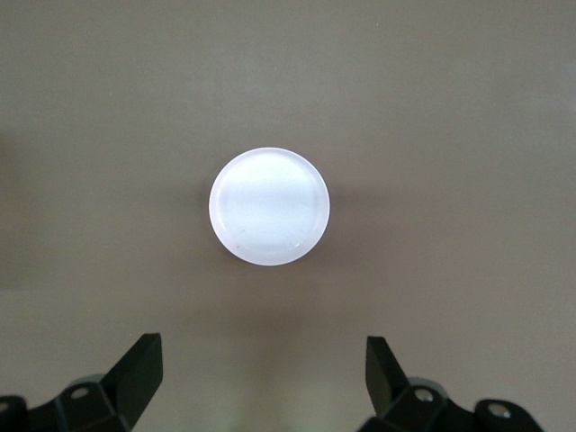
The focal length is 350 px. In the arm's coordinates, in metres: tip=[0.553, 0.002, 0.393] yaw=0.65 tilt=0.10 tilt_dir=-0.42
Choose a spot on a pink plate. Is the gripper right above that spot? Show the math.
Pink plate: pixel (269, 205)
Spot straight below the gripper: (268, 204)
Error right in the picture: about 0.002 m
Error up in the picture: about -0.002 m
Picture right, in the arm's axes = (cos(yaw), sin(yaw)) = (cos(0.65), sin(0.65)) = (0.796, 0.605)
Picture up, in the arm's axes = (-sin(yaw), cos(yaw)) = (-0.605, 0.796)
Move = error right * picture right + error up * picture up = 0.002 * (0.796, 0.605) + (-0.002) * (-0.605, 0.796) = (0.003, 0.000) m
Target = tip + move = (0.553, 0.002) + (0.003, 0.000) = (0.556, 0.002) m
Distance to move = sqrt(0.003^2 + 0.000^2) = 0.003 m
Lined up (within 0.02 m)? 0.003 < 0.02, so yes
